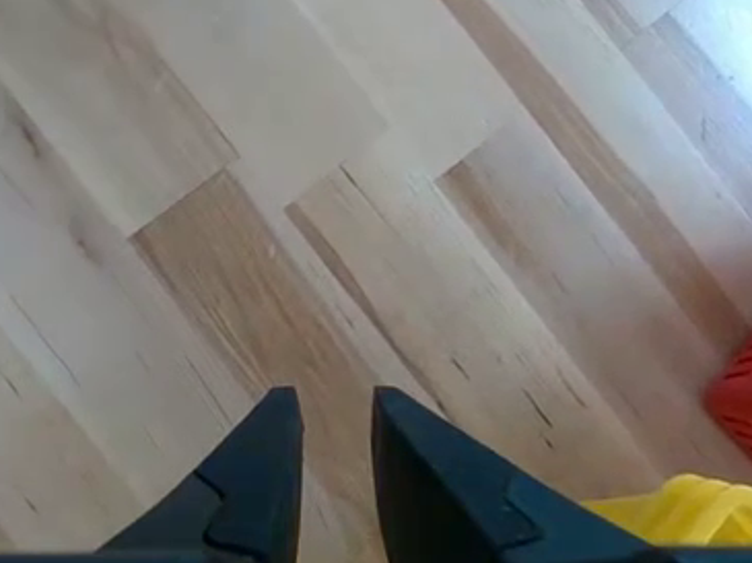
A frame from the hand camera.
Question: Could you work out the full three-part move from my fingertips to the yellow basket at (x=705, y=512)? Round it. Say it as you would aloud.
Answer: right eight centimetres; down four centimetres; forward two centimetres

